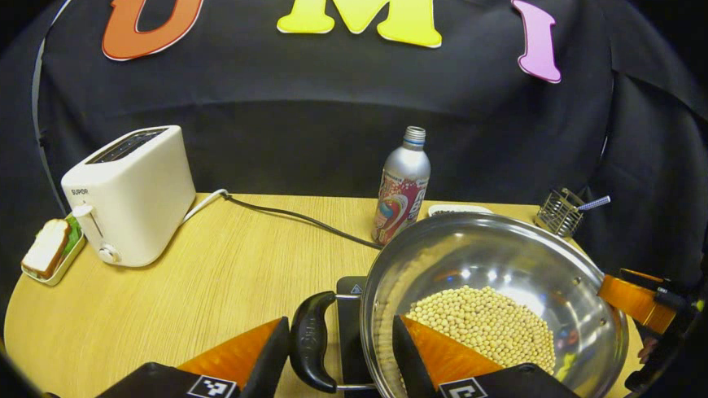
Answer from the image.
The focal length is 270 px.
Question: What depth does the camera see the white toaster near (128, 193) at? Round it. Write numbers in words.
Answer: Twenty-two centimetres

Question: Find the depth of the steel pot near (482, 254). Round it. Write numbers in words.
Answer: Twenty-three centimetres

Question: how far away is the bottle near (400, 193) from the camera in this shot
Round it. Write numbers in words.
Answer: Thirty-two centimetres

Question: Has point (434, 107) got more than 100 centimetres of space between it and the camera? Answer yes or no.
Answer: No

